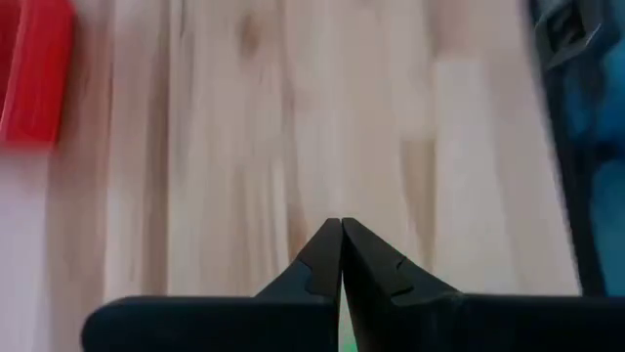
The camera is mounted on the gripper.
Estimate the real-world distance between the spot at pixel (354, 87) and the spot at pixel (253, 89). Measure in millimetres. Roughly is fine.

81

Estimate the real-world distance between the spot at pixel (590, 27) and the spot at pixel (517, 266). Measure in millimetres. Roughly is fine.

189

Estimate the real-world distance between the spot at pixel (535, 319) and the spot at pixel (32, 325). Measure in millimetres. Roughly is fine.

295

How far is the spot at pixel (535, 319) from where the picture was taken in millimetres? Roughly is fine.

35

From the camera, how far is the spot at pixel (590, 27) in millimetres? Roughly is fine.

237

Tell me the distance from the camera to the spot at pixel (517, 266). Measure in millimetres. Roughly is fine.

244

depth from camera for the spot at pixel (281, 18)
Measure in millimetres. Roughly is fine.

262

